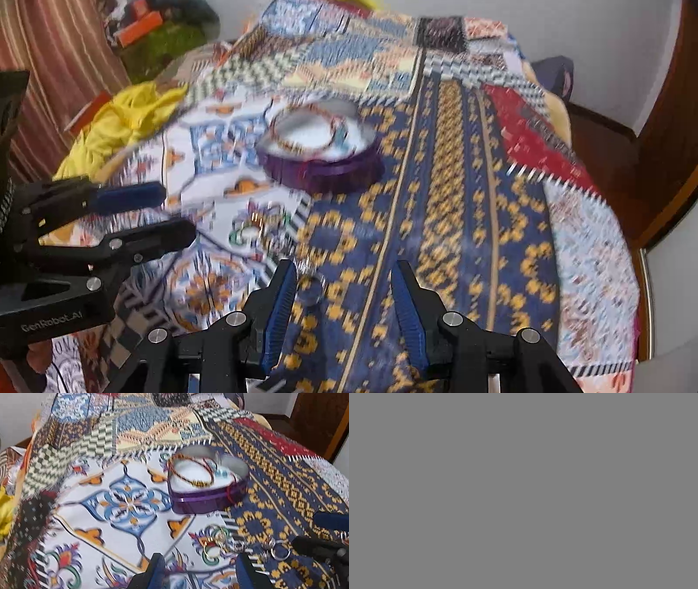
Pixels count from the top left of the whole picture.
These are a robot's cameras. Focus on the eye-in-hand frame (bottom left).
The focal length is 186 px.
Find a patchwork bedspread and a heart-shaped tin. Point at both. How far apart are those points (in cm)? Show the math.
Patchwork bedspread: at (104, 498), depth ≈ 19.0 cm
Heart-shaped tin: at (208, 495), depth ≈ 19.1 cm
Offset across the image ≈ 11.7 cm
Depth offset = 19.1 − 19.0 = 0.1 cm
Distance = √(offset across the image² + depth offset²) = √(11.7² + 0.1²) = 11.7 cm
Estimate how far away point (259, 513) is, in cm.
20.9
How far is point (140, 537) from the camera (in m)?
0.159
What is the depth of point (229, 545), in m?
0.184
